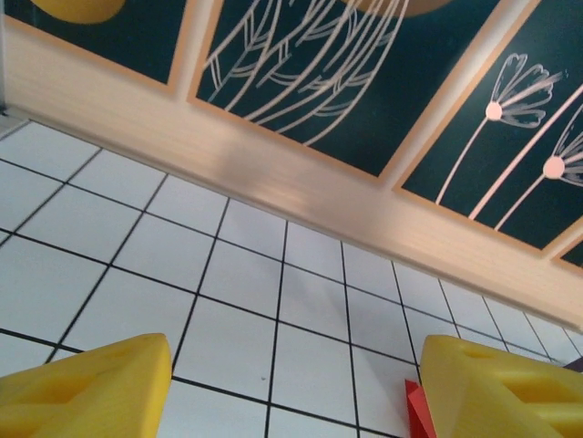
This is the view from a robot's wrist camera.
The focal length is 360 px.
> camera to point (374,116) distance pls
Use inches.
approximately 20.6 in
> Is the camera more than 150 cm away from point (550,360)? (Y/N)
N
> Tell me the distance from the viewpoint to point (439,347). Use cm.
approximately 8.5 cm
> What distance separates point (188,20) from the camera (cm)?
approximately 46.1 cm
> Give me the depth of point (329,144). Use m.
approximately 0.552 m
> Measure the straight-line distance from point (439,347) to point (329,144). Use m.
approximately 0.490 m
